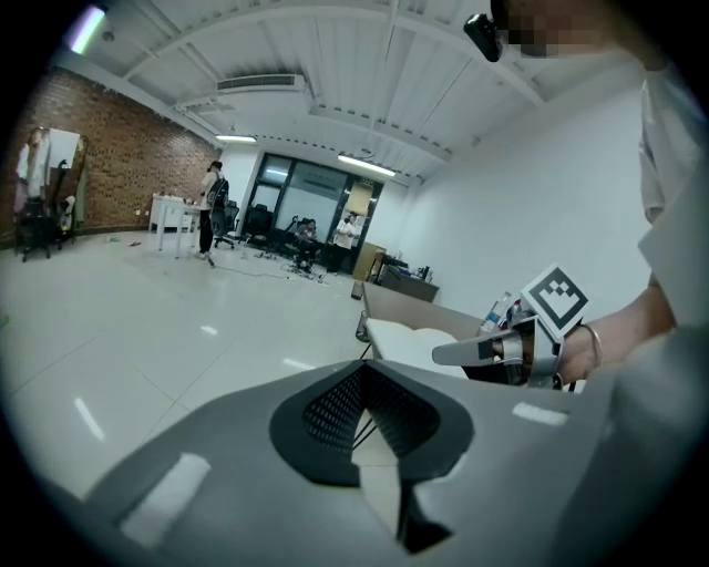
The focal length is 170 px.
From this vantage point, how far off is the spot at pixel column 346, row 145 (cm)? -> 302.9 cm.
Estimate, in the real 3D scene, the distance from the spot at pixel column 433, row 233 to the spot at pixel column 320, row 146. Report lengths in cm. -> 335.1 cm.
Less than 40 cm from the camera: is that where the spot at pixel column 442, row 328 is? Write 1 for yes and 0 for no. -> 0
